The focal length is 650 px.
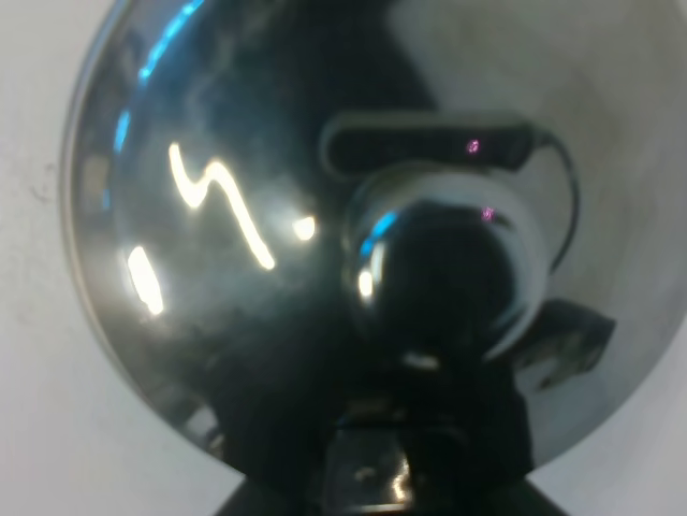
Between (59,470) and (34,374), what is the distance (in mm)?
37

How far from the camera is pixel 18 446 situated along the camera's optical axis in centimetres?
22.5

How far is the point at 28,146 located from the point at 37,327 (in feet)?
0.191

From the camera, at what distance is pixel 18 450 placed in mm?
225

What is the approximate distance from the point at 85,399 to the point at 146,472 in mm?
34

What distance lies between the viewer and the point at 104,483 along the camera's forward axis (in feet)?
0.766

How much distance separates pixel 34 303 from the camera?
214mm

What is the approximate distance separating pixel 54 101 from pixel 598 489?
10.02 inches

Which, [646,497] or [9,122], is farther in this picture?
[646,497]

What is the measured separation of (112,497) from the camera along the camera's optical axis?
0.772 feet

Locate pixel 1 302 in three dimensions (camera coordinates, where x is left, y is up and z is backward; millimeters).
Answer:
(110, -14, -211)

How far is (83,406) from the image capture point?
0.225 meters

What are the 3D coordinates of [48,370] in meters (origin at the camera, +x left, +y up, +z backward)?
(0.099, -0.037, -0.220)

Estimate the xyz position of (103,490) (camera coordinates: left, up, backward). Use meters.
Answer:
(0.086, -0.082, -0.234)

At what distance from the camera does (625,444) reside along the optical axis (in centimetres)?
27.6

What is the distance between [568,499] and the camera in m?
0.277

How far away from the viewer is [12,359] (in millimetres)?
216
